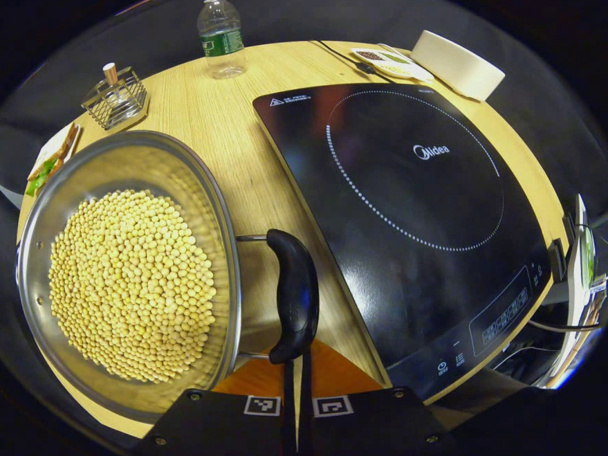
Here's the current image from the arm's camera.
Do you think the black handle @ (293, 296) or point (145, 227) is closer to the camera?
black handle @ (293, 296)

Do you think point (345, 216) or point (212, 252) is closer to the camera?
point (345, 216)

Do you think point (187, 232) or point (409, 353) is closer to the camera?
point (409, 353)

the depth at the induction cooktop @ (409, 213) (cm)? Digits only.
13

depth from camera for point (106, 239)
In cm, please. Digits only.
15

